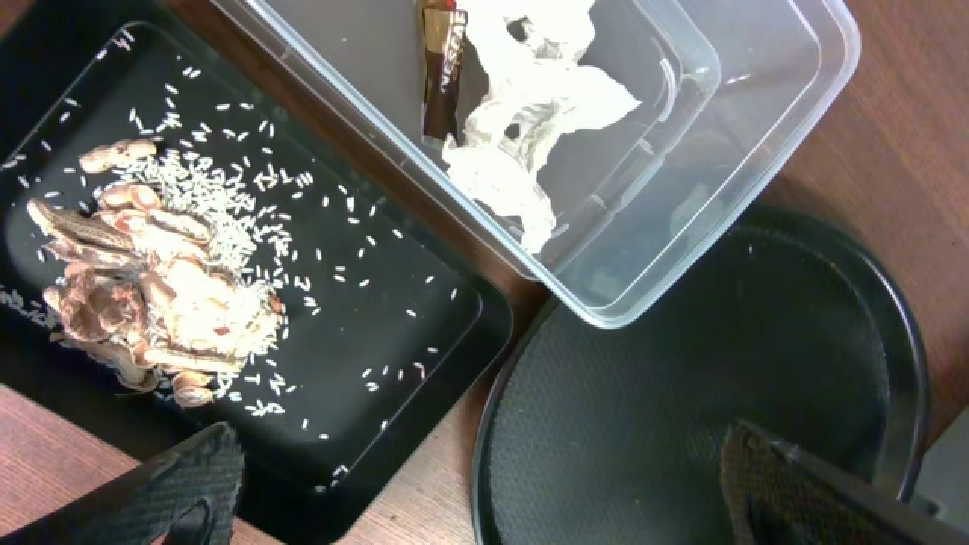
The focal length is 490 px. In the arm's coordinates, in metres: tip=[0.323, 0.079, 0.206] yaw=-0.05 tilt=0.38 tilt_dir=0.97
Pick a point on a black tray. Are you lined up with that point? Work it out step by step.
Black tray: at (365, 335)
Spot straight below the gripper: (414, 283)
Gap right in the image ≈ -0.029 m
Gap up in the image ≈ -0.033 m
Image right, in the arm's axes = (cos(yaw), sin(yaw)) = (cos(-0.05), sin(-0.05)) = (0.999, -0.050)
Image up, in the arm's axes = (-sin(yaw), cos(yaw)) = (0.050, 0.999)
Move = gap right * image right + gap up * image up = -0.029 * (0.999, -0.050) + (-0.033) * (0.050, 0.999) = (-0.031, -0.032) m
New position = tip + move = (0.323, 0.079) + (-0.031, -0.032) = (0.292, 0.047) m
Distance to move = sqrt((-0.031)^2 + (-0.032)^2) = 0.045 m
Lined up (within 0.02 m)? 0.045 >= 0.02, so no
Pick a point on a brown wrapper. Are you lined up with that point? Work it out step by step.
Brown wrapper: at (439, 43)
Spot straight below the gripper: (414, 283)
Gap right in the image ≈ 0.013 m
Gap up in the image ≈ 0.130 m
Image right, in the arm's axes = (cos(yaw), sin(yaw)) = (cos(-0.05), sin(-0.05)) = (0.999, -0.050)
Image up, in the arm's axes = (-sin(yaw), cos(yaw)) = (0.050, 0.999)
Move = gap right * image right + gap up * image up = 0.013 * (0.999, -0.050) + 0.130 * (0.050, 0.999) = (0.019, 0.129) m
New position = tip + move = (0.323, 0.079) + (0.019, 0.129) = (0.342, 0.208) m
Distance to move = sqrt(0.019^2 + 0.129^2) = 0.130 m
Lined up (within 0.02 m)? 0.130 >= 0.02, so no
